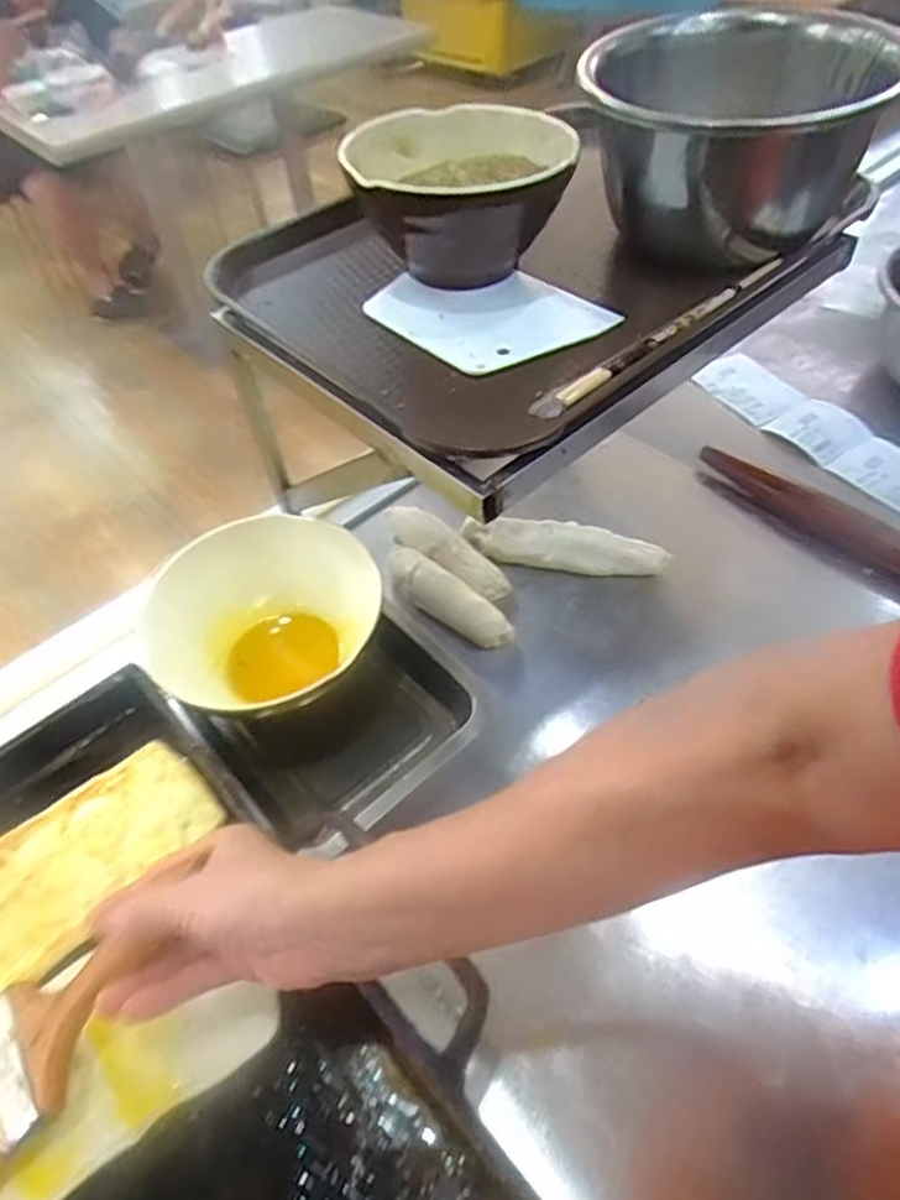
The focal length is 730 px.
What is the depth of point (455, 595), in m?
0.616
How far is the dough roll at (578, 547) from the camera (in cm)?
65.5
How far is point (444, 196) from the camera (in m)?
0.438
